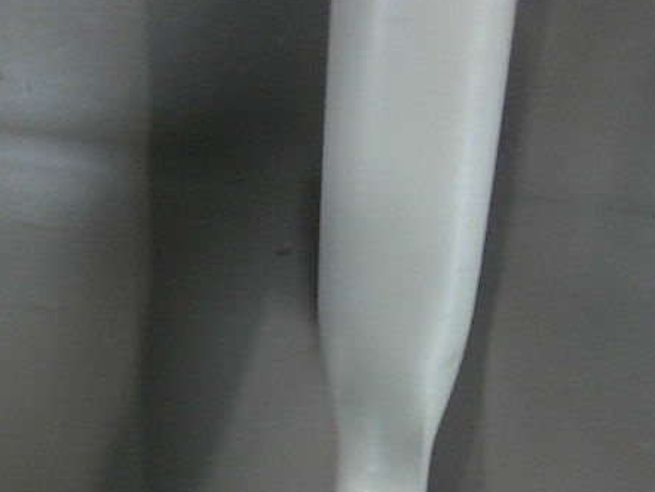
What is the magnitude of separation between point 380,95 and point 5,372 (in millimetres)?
162

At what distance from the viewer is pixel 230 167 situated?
0.211 metres

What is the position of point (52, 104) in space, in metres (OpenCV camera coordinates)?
(-0.083, -0.042, 0.207)

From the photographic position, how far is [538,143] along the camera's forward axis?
0.682ft

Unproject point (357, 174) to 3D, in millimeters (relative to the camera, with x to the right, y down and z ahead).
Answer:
(7, -16, 155)

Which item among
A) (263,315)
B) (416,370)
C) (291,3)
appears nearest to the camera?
(416,370)

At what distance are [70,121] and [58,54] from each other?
1.9 centimetres

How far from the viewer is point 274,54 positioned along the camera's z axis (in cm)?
20.3

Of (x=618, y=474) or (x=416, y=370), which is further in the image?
(x=618, y=474)

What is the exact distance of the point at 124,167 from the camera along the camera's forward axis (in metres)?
0.211

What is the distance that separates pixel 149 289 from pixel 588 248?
138 mm

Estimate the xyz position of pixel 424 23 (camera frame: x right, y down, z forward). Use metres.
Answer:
(0.020, -0.046, 0.146)

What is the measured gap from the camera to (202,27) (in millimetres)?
202

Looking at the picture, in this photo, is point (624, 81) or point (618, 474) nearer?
point (624, 81)

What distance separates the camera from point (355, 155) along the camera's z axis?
15.4 cm

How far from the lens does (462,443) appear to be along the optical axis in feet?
0.759

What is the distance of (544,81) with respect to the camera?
0.204 metres

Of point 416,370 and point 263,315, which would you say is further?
point 263,315

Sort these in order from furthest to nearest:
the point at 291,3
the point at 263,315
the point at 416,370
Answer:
the point at 263,315, the point at 291,3, the point at 416,370

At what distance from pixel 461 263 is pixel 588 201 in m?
0.072

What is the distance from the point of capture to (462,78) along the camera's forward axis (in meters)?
0.150

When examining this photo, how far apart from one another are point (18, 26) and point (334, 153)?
111 millimetres
